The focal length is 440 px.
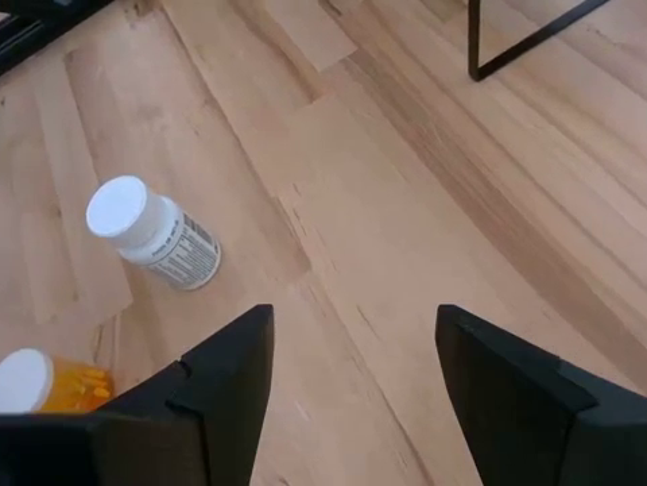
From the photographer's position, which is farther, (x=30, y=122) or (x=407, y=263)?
(x=30, y=122)

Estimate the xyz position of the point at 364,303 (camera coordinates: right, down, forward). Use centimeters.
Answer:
(2.8, 4.1, 29.9)

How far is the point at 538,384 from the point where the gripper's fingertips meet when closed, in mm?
49

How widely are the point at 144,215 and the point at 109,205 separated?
0.081 feet

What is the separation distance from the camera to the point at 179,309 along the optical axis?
0.337m

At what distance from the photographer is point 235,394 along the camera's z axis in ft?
0.238

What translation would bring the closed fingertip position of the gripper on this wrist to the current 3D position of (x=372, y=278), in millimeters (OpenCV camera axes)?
(25, 6, 196)

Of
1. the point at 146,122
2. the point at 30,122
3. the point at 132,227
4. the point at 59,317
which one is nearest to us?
the point at 132,227

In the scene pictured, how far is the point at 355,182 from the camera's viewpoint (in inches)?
13.40

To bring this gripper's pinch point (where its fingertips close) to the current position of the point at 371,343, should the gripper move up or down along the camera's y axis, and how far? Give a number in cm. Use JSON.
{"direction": "down", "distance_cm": 4.7}

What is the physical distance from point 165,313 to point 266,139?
0.168 metres

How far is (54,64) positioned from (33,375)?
0.423 m

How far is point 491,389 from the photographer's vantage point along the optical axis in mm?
80

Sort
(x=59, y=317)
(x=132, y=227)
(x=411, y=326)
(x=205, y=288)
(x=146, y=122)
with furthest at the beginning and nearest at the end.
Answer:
(x=146, y=122) > (x=59, y=317) > (x=205, y=288) > (x=411, y=326) > (x=132, y=227)

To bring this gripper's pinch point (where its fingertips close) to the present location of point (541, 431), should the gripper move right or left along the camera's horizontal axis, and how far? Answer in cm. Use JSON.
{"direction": "right", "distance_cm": 2.3}

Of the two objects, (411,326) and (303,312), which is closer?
(411,326)

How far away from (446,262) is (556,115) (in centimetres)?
13.6

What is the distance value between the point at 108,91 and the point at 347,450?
43.6 centimetres

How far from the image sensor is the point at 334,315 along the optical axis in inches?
11.89

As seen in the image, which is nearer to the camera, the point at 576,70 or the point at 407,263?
the point at 407,263

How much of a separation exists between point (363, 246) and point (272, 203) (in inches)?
3.38

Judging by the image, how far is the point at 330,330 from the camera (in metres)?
0.298

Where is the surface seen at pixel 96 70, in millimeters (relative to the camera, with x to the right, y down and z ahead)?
(-259, -196, 496)

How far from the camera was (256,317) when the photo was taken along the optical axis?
97mm

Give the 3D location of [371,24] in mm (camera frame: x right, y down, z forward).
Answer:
(44, -200, 405)

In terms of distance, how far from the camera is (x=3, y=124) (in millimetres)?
507

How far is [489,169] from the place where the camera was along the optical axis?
0.314 metres
